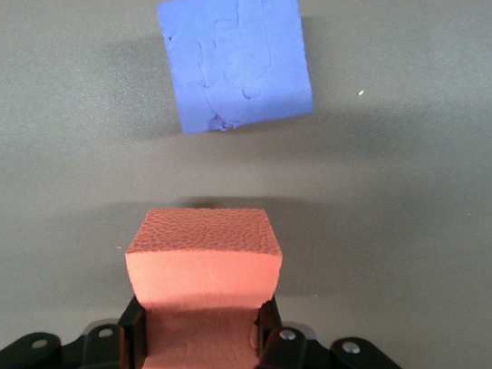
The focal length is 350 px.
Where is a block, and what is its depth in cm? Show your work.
Position in the image: (234, 40)
Edges: (171, 70), (304, 43)
Apparent size = sqrt((304 - 171)^2 + (70 - 43)^2) = 136 px
Real size: about 5.9 cm
Distance from the camera = focal length * real size / apparent size = 350 * 5.9 / 136 = 15.2 cm
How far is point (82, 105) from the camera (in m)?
0.213
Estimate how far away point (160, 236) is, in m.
0.143
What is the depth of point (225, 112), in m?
0.157
